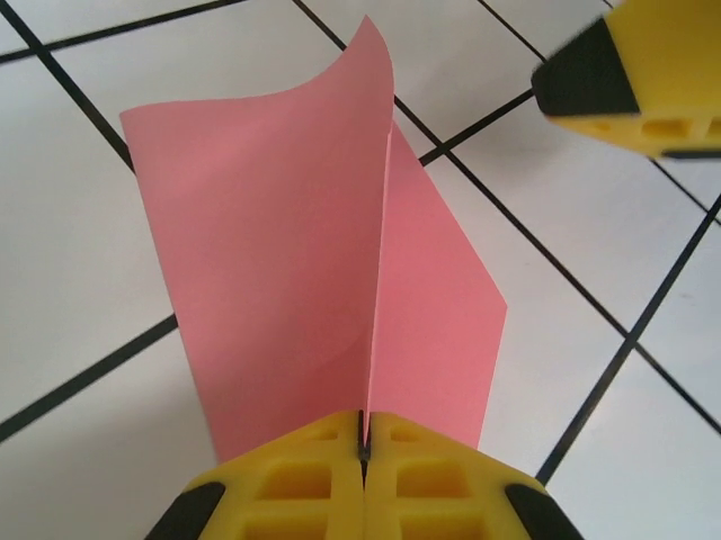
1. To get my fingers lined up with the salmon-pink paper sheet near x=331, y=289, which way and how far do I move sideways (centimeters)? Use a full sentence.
Compared with the fingertips, the salmon-pink paper sheet near x=331, y=289 sits off to the side by 1.0 centimeters left.
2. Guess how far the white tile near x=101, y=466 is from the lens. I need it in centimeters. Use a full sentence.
The white tile near x=101, y=466 appears at a camera distance of 9.9 centimeters.
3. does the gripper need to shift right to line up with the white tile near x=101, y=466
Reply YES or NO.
NO
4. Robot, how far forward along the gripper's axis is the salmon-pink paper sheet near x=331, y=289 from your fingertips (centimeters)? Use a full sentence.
Only counting the approach direction, the salmon-pink paper sheet near x=331, y=289 is forward of the fingertip plane by 4.7 centimeters.
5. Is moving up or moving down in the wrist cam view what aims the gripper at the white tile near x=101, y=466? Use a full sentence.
To face the white tile near x=101, y=466 head-on, the arm should shift in its camera frame down.
